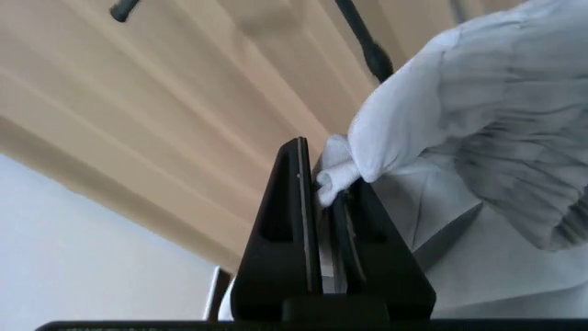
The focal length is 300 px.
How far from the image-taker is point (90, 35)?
0.72 metres

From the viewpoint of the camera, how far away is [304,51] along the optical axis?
71.7cm

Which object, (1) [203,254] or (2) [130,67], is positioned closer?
(2) [130,67]

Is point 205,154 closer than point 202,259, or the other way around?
point 205,154

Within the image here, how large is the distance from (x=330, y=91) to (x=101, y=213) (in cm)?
103.7

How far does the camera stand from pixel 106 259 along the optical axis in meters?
1.19

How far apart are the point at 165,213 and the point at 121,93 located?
2.254 ft

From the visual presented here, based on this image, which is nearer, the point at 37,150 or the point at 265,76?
the point at 265,76

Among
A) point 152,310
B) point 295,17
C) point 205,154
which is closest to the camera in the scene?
point 295,17

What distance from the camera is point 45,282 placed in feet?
3.36

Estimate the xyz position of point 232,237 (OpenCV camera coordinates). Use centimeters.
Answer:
(-29.0, 35.6, 148.9)

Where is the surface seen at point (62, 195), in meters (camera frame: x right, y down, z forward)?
(-0.849, 0.111, 1.107)

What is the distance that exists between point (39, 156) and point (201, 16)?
814 mm

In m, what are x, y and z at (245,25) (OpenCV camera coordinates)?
(-0.101, -0.308, 0.661)

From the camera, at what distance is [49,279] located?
40.76 inches

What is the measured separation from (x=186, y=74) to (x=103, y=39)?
0.20 metres

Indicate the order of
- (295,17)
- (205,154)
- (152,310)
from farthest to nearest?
(152,310)
(205,154)
(295,17)

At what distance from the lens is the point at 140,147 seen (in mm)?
1016

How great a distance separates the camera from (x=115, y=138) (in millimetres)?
990

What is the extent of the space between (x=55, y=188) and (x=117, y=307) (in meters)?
0.52

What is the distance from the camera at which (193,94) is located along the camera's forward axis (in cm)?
81.4

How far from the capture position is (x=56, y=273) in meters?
1.05

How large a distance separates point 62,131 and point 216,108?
55.6cm
